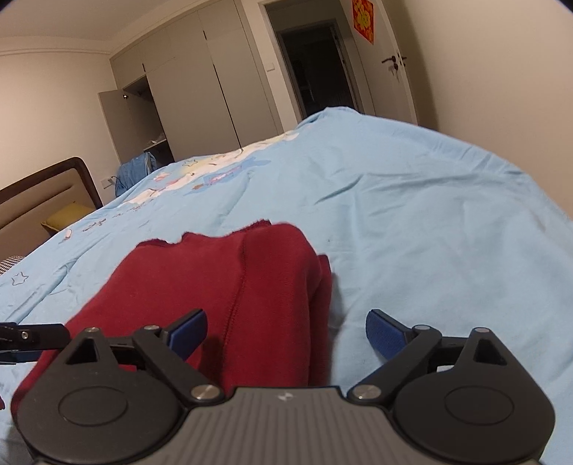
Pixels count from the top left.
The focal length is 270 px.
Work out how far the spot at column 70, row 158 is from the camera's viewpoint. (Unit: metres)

1.79 meters.

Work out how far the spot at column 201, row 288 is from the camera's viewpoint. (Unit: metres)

0.17 meters.

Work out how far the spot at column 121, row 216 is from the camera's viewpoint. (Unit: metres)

0.93 meters.

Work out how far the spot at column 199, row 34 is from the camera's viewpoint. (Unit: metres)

2.32 meters.

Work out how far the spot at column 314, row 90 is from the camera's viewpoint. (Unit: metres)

3.94 meters.

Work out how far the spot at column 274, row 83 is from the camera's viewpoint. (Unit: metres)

2.54 meters.

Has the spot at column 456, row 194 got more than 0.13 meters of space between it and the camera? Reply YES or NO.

YES.

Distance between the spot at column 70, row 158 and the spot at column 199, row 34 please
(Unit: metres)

1.86 meters.

